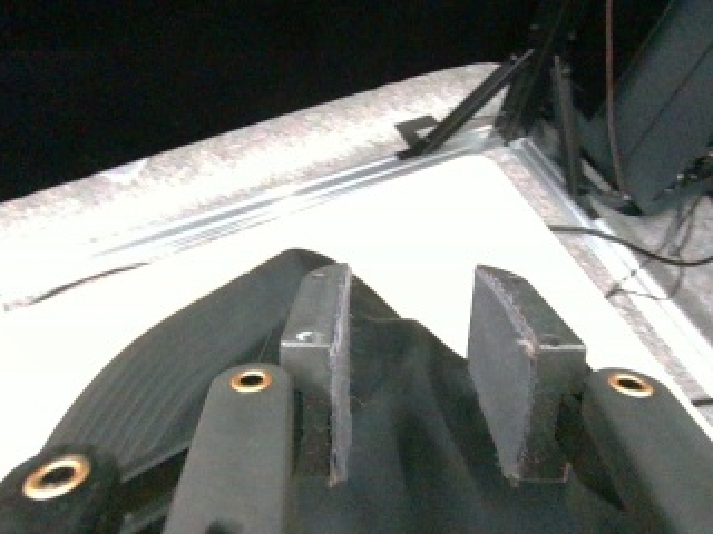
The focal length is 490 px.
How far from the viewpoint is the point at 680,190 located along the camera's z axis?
132.5 cm

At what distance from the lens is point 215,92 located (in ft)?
3.63

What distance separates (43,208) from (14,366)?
41.57 inches

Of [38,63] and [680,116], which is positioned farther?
[680,116]

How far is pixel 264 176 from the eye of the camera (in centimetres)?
136.8

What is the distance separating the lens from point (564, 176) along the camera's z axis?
142.1cm

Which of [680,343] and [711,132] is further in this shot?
[680,343]

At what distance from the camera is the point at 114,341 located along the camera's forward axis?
0.40m

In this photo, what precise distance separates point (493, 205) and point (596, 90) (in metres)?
1.04

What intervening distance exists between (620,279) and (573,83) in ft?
1.86

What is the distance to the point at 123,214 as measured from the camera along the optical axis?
4.159 feet

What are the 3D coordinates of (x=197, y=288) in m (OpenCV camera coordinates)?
(-0.142, 0.019, 0.432)

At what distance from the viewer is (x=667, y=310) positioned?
1.25 m

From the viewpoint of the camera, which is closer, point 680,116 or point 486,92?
point 680,116

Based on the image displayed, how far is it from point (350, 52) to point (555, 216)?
73.2cm

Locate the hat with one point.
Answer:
(168,357)

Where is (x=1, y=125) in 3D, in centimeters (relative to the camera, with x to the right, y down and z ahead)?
(-67.5, -26.9, 91.8)

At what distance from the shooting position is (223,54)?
104.5cm
